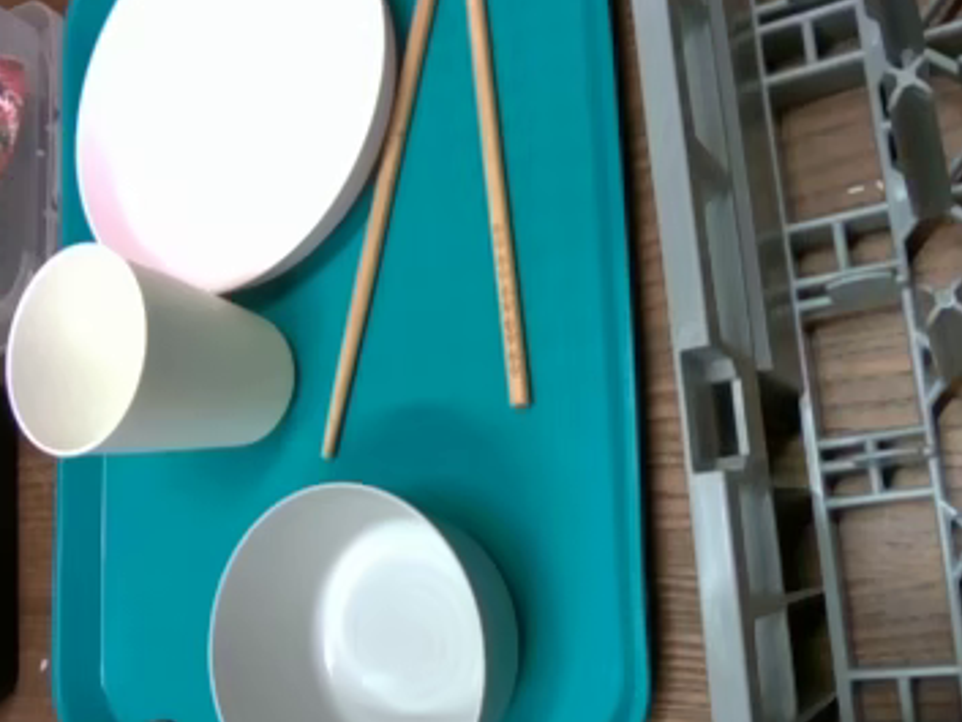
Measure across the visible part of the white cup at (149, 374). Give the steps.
Real span ≈ 6.7 cm
Opposite edges: (143, 269), (154, 451)
Apparent span = √((154 − 143)² + (451 − 269)²) = 182 px
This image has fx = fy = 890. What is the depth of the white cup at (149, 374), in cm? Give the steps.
Depth = focal length × real span / apparent span = 890 × 6.7 / 182 = 32.8 cm
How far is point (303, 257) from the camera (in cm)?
38.7
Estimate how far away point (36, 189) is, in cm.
46.3
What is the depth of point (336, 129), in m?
0.380
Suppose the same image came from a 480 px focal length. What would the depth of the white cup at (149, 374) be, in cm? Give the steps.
Depth = focal length × real span / apparent span = 480 × 6.7 / 182 = 17.7 cm
